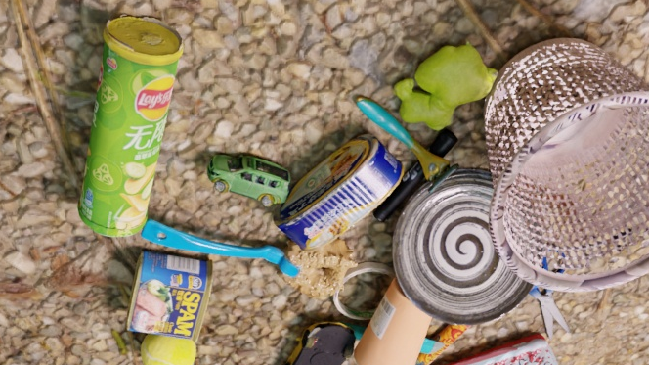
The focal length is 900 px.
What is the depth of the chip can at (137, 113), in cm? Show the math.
Edge pixels: (146, 17), (115, 236)
True size across the view ≈ 21.6 cm
Size in pixels = sqrt((146 - 115)^2 + (236 - 17)^2) = 221 px
Distance from the camera = focal length * true size / size in pixels = 900 * 21.6 / 221 = 88.0 cm
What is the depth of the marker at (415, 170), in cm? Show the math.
Edge pixels: (452, 131), (379, 221)
True size across the view ≈ 12.9 cm
Size in pixels = sqrt((452 - 379)^2 + (221 - 131)^2) = 116 px
Distance from the camera = focal length * true size / size in pixels = 900 * 12.9 / 116 = 100.1 cm
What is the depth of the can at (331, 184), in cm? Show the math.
Edge pixels: (285, 235), (389, 151)
True size across the view ≈ 14.3 cm
Size in pixels = sqrt((389 - 285)^2 + (235 - 151)^2) = 134 px
Distance from the camera = focal length * true size / size in pixels = 900 * 14.3 / 134 = 96.0 cm
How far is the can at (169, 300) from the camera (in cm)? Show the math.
Edge pixels: (177, 255), (163, 336)
True size across the view ≈ 9.5 cm
Size in pixels = sqrt((177 - 163)^2 + (336 - 255)^2) = 82 px
Distance from the camera = focal length * true size / size in pixels = 900 * 9.5 / 82 = 104.3 cm
